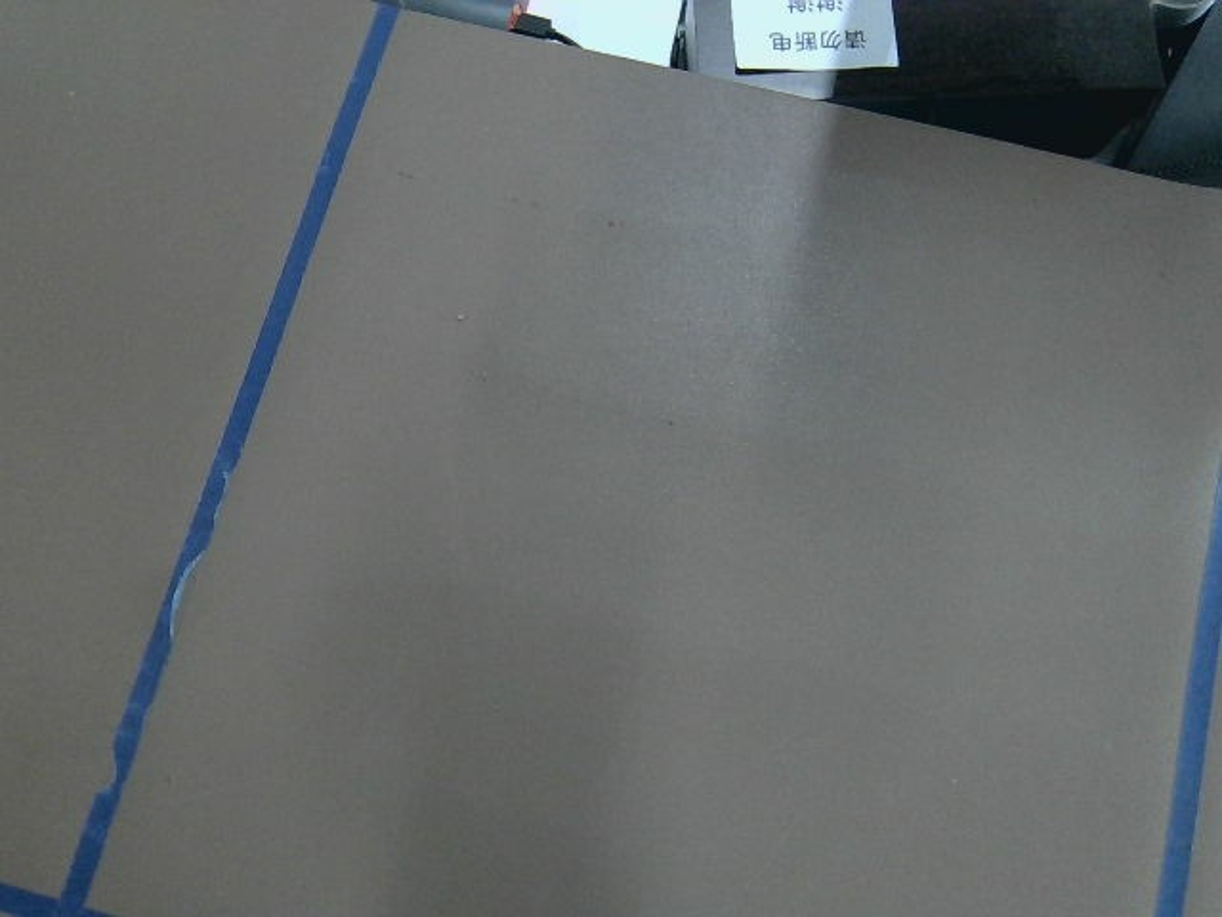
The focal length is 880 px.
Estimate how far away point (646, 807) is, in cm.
34.2
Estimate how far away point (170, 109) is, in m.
0.399
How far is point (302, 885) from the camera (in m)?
0.337
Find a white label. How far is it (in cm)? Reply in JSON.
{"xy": [778, 33], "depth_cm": 43.4}
